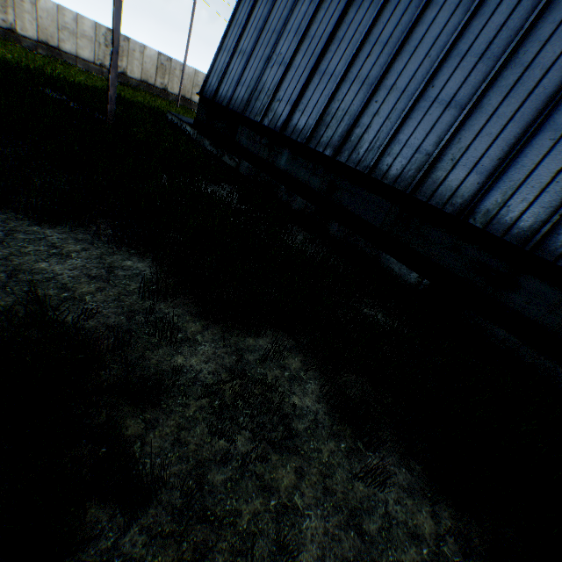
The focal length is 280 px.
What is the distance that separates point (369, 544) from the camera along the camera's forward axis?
2.32 meters

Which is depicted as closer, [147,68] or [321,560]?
[321,560]

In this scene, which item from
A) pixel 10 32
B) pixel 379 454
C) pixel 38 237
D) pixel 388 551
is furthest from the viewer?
pixel 10 32

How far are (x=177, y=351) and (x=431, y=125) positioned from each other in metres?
8.14

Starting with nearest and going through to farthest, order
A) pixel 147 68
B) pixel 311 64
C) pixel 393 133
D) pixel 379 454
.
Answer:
pixel 379 454, pixel 393 133, pixel 311 64, pixel 147 68

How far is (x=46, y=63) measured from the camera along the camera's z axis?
1647 cm

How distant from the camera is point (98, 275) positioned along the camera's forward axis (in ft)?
12.6

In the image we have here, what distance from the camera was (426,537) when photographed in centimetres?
253

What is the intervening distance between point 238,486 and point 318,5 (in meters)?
14.2

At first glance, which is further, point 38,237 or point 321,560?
point 38,237

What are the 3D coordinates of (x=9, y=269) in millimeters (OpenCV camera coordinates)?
(-3247, -142, 3357)

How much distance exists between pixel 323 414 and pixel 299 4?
14.4 meters

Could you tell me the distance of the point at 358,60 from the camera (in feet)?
29.3

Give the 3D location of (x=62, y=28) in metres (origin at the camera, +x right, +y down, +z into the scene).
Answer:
(-16.96, -19.63, 21.84)

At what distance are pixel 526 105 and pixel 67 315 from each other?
361 inches

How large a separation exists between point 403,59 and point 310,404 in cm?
959

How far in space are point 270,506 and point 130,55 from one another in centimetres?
3429

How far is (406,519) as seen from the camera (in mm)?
2602

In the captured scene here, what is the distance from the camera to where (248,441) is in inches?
105

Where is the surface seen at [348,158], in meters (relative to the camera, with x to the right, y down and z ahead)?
(2.09, -3.81, 8.75)

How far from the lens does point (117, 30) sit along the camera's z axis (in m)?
8.66

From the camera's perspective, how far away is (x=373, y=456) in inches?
119

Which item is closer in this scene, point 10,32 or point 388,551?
point 388,551
